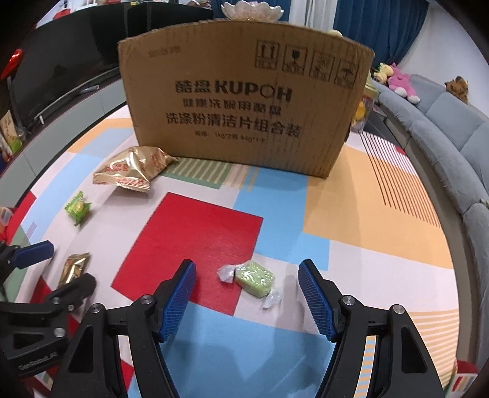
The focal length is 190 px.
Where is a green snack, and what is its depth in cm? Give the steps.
Position in the image: (252, 277)
Endpoints: (245, 290), (261, 266)
Apparent span = √((261 - 245)² + (290 - 266)²) = 29 px
Real span ≈ 2.0 cm
Depth = focal length × real span / apparent span = 190 × 2.0 / 29 = 13.1 cm
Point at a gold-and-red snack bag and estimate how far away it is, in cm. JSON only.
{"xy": [133, 167], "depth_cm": 15.1}
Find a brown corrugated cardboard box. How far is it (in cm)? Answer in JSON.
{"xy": [250, 93], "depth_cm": 13.7}
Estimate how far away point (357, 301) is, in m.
0.071
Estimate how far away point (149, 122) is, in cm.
17.0
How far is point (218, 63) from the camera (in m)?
0.117
